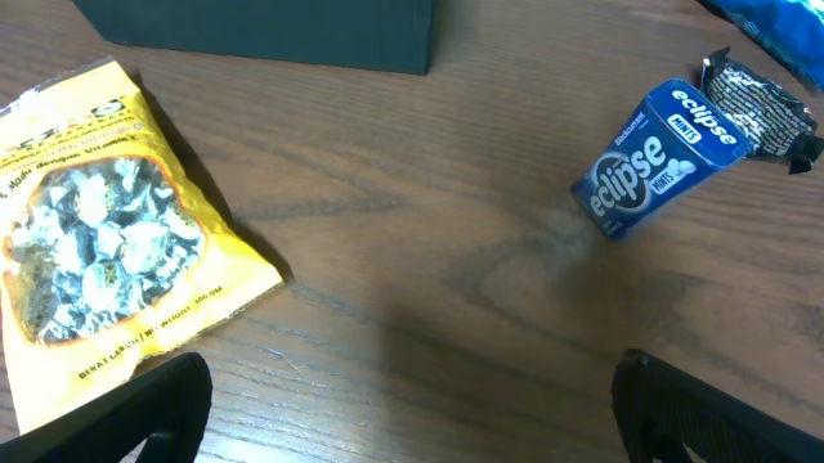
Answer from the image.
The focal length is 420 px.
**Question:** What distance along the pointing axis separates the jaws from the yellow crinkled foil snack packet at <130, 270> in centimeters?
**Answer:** 8.6 centimetres

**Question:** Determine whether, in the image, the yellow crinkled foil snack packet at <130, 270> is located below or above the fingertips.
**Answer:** above

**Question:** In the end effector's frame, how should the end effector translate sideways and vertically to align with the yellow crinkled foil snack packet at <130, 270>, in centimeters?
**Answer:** 12.3 centimetres to the left, 2.2 centimetres down

